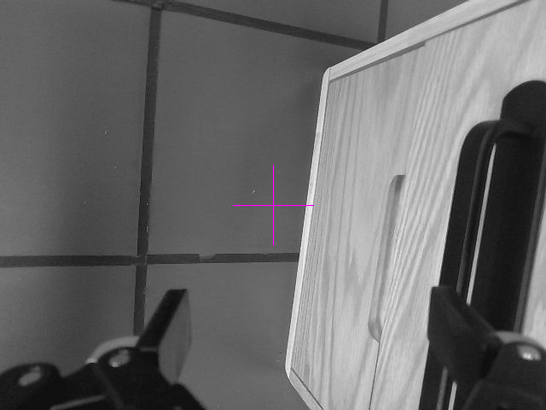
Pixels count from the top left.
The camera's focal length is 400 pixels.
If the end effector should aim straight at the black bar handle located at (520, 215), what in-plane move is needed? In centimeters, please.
Correction is 9.5 centimetres right and 2.9 centimetres up.

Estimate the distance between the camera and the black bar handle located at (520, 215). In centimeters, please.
17.8 centimetres.

